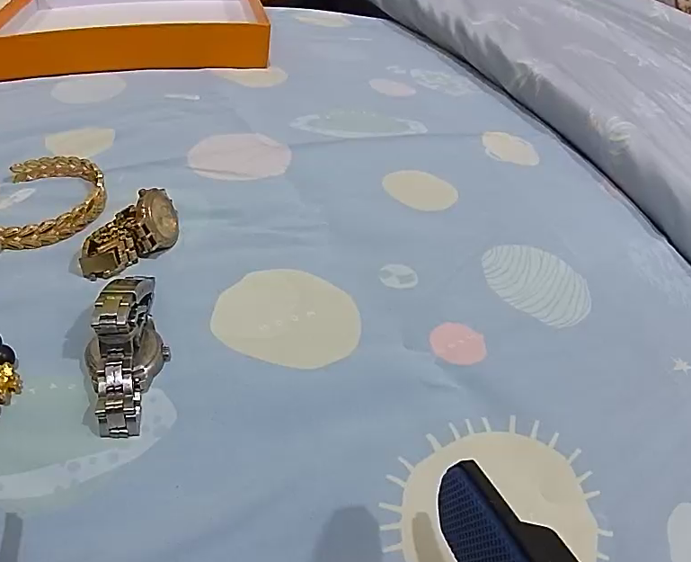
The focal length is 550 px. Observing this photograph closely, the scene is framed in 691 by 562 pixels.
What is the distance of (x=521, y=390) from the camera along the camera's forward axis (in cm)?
17.6

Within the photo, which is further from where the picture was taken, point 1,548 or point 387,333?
point 387,333

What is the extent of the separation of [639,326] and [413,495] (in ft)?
0.438

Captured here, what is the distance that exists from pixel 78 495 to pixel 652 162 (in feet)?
1.039

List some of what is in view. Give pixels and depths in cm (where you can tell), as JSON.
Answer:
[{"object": "silver watch", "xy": [122, 353], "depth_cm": 15.1}, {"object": "gold watch", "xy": [131, 232], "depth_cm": 18.9}, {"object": "empty orange box", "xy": [118, 30], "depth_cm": 31.0}, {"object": "gold bangle", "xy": [41, 209]}]

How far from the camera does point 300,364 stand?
0.554 ft

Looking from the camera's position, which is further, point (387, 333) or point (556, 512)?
point (387, 333)

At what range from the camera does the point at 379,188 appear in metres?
0.253

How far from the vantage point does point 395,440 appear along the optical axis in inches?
6.08

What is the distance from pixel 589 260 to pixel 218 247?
0.165 m

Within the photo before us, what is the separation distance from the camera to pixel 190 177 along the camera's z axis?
0.237 meters

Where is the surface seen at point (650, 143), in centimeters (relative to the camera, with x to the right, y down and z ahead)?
(18.9, -8.3, 29.5)

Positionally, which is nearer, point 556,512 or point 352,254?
point 556,512

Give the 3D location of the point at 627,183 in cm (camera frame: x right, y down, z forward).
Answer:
(16.8, -5.7, 29.4)

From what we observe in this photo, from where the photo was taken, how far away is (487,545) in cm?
9.2

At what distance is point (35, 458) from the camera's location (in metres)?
0.127

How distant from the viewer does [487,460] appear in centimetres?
15.4

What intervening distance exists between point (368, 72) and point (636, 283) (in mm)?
230
